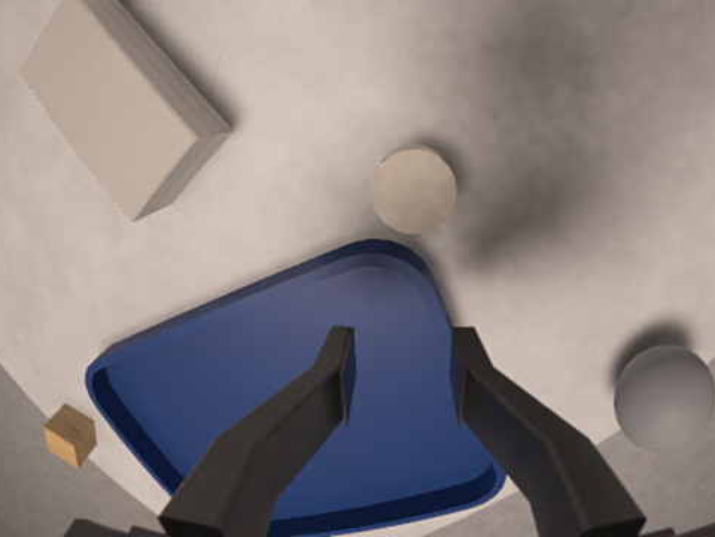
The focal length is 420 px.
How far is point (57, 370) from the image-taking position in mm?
291

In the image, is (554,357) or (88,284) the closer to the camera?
(554,357)

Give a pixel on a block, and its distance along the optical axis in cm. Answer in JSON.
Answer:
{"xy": [122, 105], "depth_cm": 16.4}

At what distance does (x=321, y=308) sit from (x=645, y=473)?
6.185 ft

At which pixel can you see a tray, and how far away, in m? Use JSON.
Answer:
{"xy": [274, 343], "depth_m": 0.245}

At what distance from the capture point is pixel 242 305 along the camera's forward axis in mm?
215

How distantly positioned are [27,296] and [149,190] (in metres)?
0.20

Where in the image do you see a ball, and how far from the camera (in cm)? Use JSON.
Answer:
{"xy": [665, 399], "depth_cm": 17.4}

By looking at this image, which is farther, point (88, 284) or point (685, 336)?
point (88, 284)

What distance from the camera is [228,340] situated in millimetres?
249

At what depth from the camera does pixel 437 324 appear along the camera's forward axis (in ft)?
0.68

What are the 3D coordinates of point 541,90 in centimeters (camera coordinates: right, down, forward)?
(8.9, -8.8, 18.0)

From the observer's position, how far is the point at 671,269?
20.2cm

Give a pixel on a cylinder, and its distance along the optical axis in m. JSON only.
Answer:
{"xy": [413, 190], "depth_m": 0.177}

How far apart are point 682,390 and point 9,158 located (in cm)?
45.3

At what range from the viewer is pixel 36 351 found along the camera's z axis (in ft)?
0.94

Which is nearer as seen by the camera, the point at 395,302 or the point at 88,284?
the point at 395,302

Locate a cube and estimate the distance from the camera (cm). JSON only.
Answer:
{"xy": [70, 434], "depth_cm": 28.0}

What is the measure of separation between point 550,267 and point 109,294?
0.911 ft

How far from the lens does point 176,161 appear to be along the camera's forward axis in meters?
0.17

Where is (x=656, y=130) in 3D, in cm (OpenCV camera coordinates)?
(15.8, -7.5, 17.7)

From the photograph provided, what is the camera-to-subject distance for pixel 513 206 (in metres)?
0.20
